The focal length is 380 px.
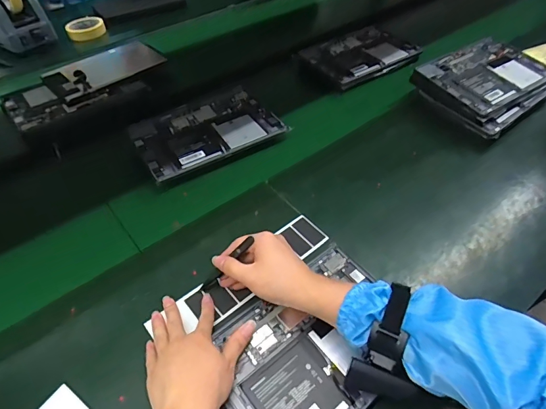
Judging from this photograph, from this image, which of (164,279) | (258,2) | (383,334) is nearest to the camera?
(383,334)

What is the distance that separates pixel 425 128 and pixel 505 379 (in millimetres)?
496

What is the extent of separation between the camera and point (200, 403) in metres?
0.340

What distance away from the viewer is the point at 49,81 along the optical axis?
31.32 inches

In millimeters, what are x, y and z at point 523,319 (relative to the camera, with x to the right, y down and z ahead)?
(228, 105, 345)

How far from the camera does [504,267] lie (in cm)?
53.1

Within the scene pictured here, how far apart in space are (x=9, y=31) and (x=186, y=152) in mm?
622

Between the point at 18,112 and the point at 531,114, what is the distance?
976mm

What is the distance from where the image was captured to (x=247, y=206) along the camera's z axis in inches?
23.25

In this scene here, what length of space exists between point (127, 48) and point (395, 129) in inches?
47.57

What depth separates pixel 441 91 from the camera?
704 mm

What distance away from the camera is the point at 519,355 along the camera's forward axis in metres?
0.322

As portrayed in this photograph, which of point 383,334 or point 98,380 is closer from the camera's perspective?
point 383,334

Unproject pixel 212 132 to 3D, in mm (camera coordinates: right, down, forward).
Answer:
(-109, -130, 687)

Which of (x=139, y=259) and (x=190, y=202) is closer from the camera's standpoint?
(x=139, y=259)

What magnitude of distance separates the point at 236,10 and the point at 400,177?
30.71 inches

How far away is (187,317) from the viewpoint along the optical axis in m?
0.476

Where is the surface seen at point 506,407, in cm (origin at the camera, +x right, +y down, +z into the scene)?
(18.9, 16.5, 30.9)

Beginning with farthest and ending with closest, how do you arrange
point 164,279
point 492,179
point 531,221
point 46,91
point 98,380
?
point 46,91, point 492,179, point 531,221, point 164,279, point 98,380

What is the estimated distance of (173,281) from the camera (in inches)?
20.03

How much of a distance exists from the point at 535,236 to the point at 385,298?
1.123 feet

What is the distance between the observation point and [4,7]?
884 millimetres

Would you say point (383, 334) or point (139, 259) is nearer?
point (383, 334)
